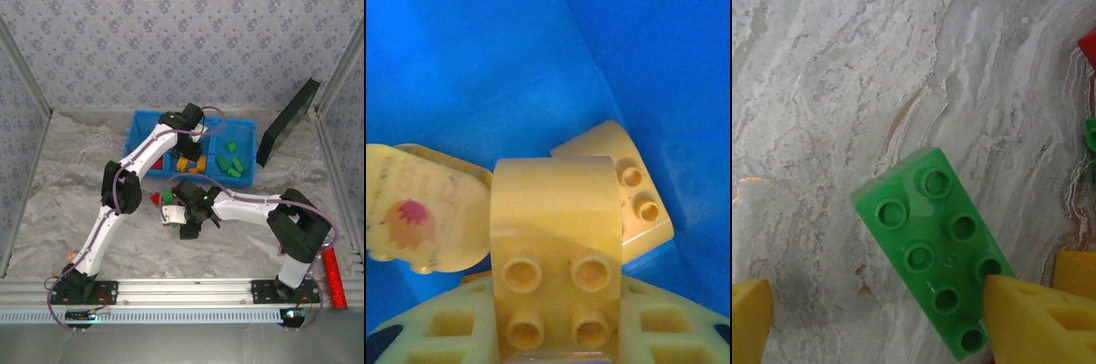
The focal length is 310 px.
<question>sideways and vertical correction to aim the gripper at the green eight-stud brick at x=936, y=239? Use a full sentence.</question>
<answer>To face the green eight-stud brick at x=936, y=239 head-on, the hand should translate 1.8 cm right and 1.5 cm up.</answer>
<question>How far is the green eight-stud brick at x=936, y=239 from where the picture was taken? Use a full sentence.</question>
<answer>The estimated depth of the green eight-stud brick at x=936, y=239 from the camera is 9.3 cm.</answer>
